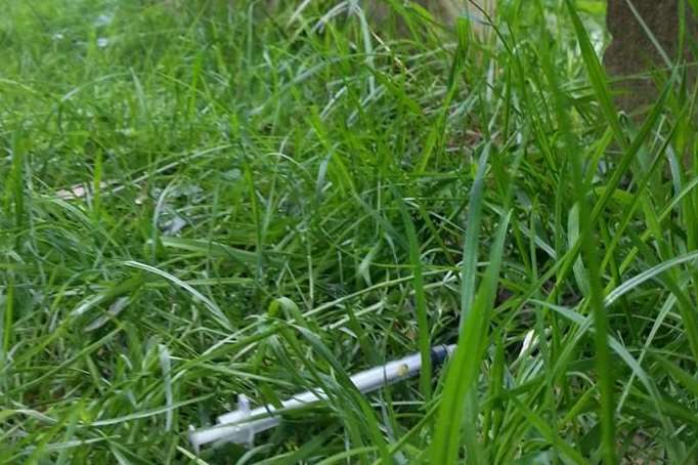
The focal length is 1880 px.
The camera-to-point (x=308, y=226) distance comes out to 30 inches.
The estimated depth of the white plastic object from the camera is 25 inches.
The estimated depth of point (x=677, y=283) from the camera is 24 inches.
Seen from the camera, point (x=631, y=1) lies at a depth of 33 inches.
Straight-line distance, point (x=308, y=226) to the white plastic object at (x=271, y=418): 5 inches.
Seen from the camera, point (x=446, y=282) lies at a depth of 28 inches.
